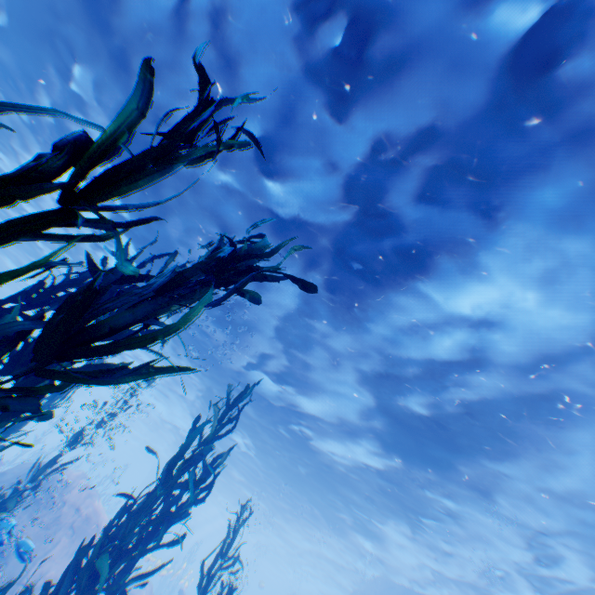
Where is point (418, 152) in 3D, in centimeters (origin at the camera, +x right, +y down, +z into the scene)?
(240, -285, 588)

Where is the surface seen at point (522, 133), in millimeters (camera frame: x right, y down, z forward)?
(3759, -2736, 4961)

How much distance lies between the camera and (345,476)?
16516 millimetres

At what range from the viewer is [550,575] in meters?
12.0

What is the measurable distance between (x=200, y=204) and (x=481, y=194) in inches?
314

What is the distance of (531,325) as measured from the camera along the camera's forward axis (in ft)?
22.0

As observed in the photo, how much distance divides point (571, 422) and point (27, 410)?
1066 cm

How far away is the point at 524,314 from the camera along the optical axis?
6.63 meters

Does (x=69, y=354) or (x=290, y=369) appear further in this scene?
(x=290, y=369)

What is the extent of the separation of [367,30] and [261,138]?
3137 millimetres

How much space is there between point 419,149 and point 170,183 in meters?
7.91

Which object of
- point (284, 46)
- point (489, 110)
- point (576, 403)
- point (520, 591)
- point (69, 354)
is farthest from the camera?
point (520, 591)

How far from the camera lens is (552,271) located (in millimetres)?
5887

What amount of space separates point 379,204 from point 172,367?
6.08 metres

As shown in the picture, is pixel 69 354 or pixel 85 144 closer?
pixel 85 144

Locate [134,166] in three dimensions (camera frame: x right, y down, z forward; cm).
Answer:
(-78, -63, 143)

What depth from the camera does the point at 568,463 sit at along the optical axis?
8.36m

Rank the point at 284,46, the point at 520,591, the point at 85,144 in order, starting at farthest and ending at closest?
the point at 520,591 > the point at 284,46 > the point at 85,144

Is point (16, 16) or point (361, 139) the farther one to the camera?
point (16, 16)

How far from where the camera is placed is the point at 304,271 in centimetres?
924

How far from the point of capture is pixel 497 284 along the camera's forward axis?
21.5 ft

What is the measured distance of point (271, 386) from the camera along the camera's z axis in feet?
48.4

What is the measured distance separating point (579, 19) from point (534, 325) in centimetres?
535
